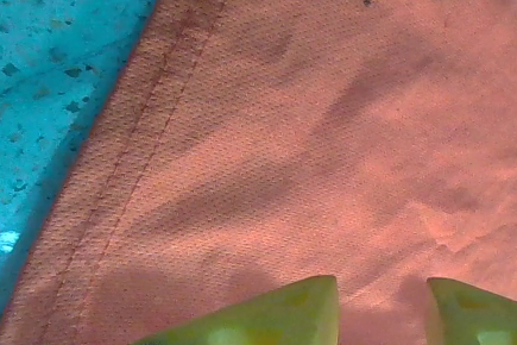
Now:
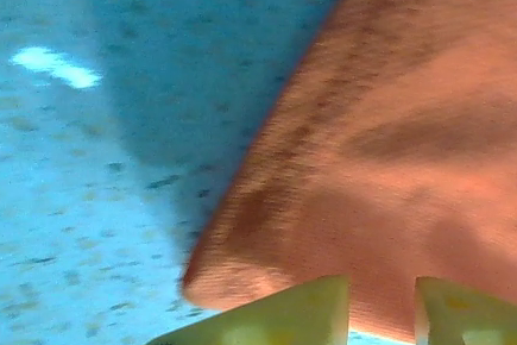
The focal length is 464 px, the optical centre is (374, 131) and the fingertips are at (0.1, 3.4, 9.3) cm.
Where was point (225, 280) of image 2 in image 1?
out of view
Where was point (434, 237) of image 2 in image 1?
[233, 288]
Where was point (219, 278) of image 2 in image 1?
out of view
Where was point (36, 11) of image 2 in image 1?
out of view
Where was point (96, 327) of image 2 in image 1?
out of view
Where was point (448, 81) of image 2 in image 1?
[217, 158]
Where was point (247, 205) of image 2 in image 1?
[35, 303]
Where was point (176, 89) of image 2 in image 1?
out of view
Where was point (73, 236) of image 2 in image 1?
out of view
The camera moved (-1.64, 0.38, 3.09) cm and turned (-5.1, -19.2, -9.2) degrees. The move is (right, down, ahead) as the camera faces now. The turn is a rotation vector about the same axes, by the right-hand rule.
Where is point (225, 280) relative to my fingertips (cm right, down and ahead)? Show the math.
In image 1: out of view, so can't triangulate
Depth ≈ 10.7 cm
Right of the camera = (x - centre x) * depth / focal length = (225 - 374) * 10.7 / 464 = -3.4 cm
Down from the camera = (y - centre y) * depth / focal length = (280 - 131) * 10.7 / 464 = 3.4 cm
Offset = (right, down, depth) - fingertips = (-3.4, 3.4, 10.7) - (0.1, 3.4, 9.3) = (-3.5, 0.0, 1.4) cm
Between the fingers? maybe
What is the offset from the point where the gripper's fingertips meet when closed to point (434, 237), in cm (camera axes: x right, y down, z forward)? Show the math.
In image 1: (233, 288)
Lens distortion: small
Without the rotation = (233, 288) rotated by (5.1, 19.2, 9.2) degrees = (375, 226)
Parallax in x = 375 - 434 = -59 px
Pixels from centre = 375 - 374 = 1 px
Depth = (focal length * move right - pixels from centre * move ahead) / parallax = (464 * (-1.64) - 1 * 3.09) / (-59) = (-760.96 - 3.09) / (-59) = -764.05 / (-59) = 12.9 cm
Right of the camera = (x - centre x) * depth / focal length = (434 - 374) * 12.9 / 464 = 1.7 cm
Down from the camera = (y - centre y) * depth / focal length = (237 - 131) * 12.9 / 464 = 2.9 cm
Offset = (right, down, depth) - fingertips = (1.7, 2.9, 12.9) - (0.1, 3.4, 9.3) = (1.6, -0.5, 3.6) cm
Between the fingers? no
